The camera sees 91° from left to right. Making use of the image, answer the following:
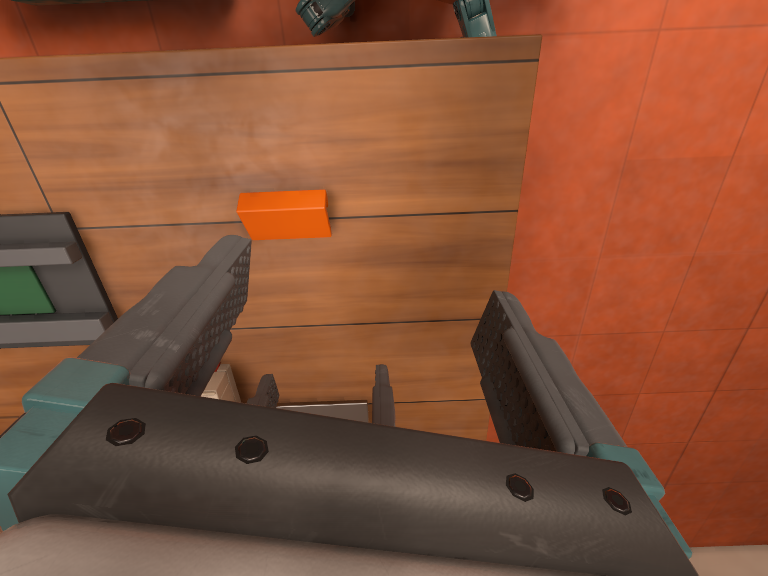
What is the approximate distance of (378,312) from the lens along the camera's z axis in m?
0.473

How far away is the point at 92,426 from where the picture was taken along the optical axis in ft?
0.177

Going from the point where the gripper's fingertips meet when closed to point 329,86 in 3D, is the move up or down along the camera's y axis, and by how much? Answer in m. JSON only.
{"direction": "up", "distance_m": 0.189}

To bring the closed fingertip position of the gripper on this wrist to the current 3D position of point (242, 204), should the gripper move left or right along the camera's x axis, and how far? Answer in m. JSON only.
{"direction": "left", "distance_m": 0.138}

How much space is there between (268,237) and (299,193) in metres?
0.065

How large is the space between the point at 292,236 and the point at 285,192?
0.165 feet

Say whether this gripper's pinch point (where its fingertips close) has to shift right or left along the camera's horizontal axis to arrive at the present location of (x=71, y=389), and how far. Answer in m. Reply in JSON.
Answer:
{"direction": "left", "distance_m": 0.050}

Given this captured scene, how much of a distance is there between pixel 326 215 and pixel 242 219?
8.7 cm

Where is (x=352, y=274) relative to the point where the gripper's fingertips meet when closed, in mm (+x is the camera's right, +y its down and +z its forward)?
(-31, -19, 293)

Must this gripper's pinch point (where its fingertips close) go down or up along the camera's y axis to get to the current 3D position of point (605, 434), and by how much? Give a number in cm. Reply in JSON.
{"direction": "down", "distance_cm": 3.3}

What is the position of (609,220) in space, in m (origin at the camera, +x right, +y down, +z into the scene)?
(0.748, -0.224, 1.259)

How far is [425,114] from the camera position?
1.193 feet

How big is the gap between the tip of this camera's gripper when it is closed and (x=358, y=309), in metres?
0.319

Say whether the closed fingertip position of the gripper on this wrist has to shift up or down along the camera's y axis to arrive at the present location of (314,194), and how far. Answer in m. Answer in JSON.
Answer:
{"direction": "up", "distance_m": 0.099}

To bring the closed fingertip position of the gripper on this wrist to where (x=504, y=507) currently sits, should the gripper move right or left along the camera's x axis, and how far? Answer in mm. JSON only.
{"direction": "right", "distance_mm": 24}

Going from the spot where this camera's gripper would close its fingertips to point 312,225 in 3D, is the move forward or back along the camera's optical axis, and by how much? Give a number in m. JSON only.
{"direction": "forward", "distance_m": 0.251}

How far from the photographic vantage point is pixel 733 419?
5.684 feet

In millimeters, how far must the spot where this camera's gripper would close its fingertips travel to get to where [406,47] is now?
285

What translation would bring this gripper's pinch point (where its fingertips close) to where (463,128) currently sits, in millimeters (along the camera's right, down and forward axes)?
(83, -158, 217)

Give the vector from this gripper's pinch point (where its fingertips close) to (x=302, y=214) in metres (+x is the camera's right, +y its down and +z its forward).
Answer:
(-0.078, -0.078, 0.234)
